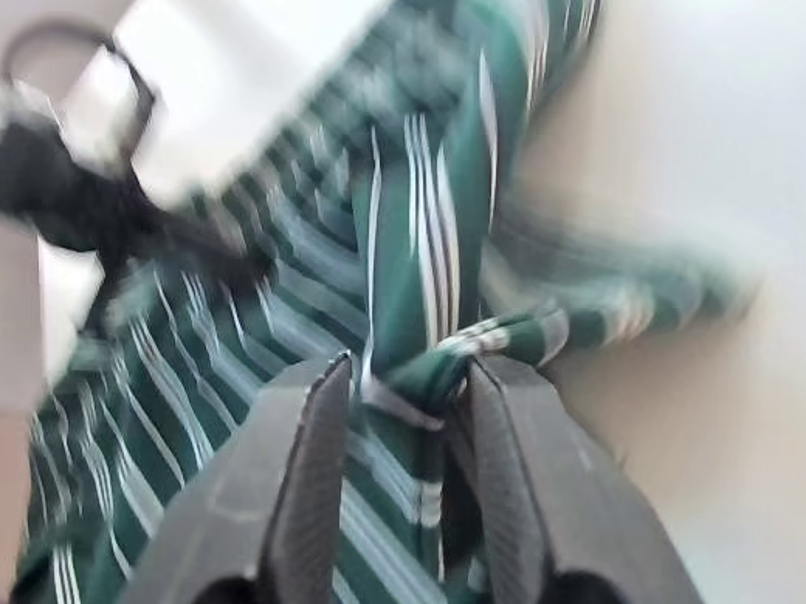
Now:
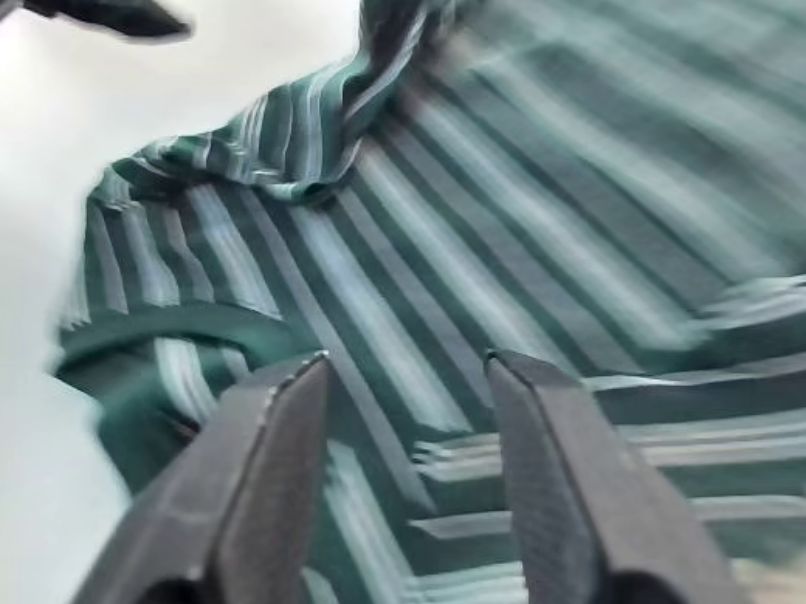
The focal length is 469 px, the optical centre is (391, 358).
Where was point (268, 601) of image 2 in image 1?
on the gripper
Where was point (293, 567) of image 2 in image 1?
on the gripper
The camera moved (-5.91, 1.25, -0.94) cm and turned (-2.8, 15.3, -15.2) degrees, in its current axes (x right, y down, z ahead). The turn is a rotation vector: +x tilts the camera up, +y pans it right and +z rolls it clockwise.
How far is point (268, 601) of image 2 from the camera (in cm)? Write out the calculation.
Match in image 1: it moves with the camera, so can't triangulate
Estimated depth ≈ 6.3 cm
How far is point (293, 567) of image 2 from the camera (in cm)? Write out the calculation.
Match in image 1: it moves with the camera, so can't triangulate
Estimated depth ≈ 7.1 cm
